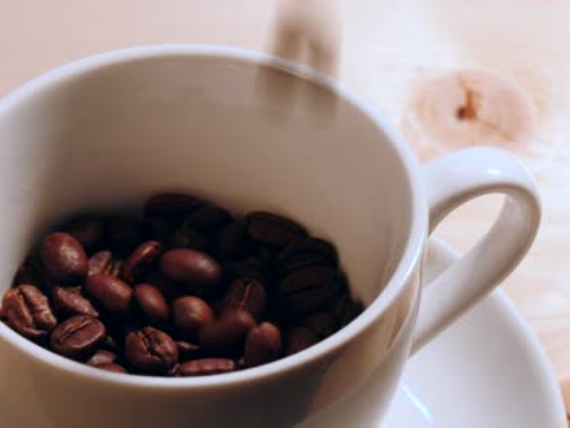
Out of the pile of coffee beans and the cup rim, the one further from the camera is the pile of coffee beans.
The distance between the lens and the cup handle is 25.8 centimetres.
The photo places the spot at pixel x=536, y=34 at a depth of 38.4 centimetres.
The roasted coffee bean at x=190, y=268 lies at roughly 27.5 centimetres from the camera.
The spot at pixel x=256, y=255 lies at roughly 28.6 centimetres from the camera.
